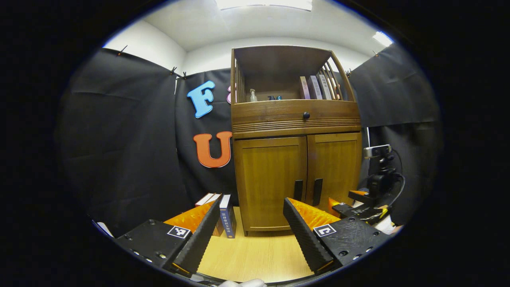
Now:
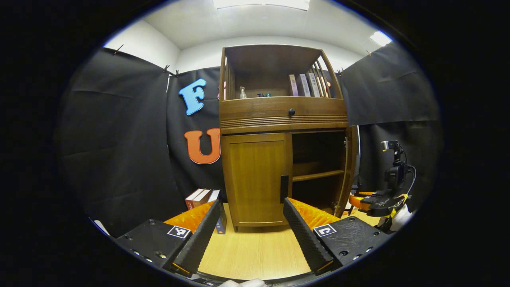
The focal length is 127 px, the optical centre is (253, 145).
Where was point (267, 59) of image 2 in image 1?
[276, 61]
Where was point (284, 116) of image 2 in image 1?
[298, 120]
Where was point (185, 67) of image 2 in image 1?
[193, 69]
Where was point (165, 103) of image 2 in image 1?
[173, 105]
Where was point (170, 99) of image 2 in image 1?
[178, 101]
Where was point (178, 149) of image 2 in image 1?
[187, 152]
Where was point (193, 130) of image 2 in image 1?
[202, 133]
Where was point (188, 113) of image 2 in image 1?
[197, 116]
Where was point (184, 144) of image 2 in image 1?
[193, 147]
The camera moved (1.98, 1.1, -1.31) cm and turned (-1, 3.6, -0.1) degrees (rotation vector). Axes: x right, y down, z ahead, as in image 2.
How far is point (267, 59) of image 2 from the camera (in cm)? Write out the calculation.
Same point in image 1: (276, 61)
Lens distortion: too large to triangulate
Depth by eye ≈ 57.9 cm
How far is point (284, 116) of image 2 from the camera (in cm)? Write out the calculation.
Same point in image 1: (298, 120)
Lens distortion: too large to triangulate
Depth by eye ≈ 44.3 cm
